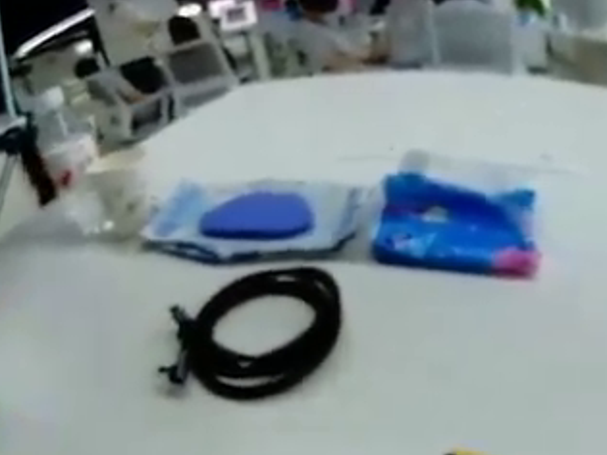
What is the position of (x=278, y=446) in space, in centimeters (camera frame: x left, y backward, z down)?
(0.8, -18.5, 10.9)

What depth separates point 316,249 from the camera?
32.0 cm

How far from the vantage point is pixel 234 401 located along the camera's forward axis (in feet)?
0.700

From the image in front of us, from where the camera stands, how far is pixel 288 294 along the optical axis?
0.293 metres

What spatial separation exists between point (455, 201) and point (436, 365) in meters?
0.147

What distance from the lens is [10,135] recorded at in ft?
1.560

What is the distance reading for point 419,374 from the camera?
215 mm

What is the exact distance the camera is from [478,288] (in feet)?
0.886

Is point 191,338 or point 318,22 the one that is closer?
point 191,338

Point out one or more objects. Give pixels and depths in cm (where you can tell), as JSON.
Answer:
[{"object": "blue packet", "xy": [459, 226], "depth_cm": 30.9}, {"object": "blue disc", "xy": [257, 216], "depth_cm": 37.5}, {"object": "coiled black cable", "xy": [268, 328]}, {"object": "paper cup", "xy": [122, 191], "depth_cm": 37.8}]

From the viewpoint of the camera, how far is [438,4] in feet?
5.723

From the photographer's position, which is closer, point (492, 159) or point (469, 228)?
point (469, 228)

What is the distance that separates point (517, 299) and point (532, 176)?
0.216 metres

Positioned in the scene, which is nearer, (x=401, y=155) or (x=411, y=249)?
(x=411, y=249)

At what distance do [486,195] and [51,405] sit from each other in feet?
1.183

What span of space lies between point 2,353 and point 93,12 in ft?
17.130

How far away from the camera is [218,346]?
23.3 centimetres

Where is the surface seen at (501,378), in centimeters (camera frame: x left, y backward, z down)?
(-11.8, -20.3, 7.9)
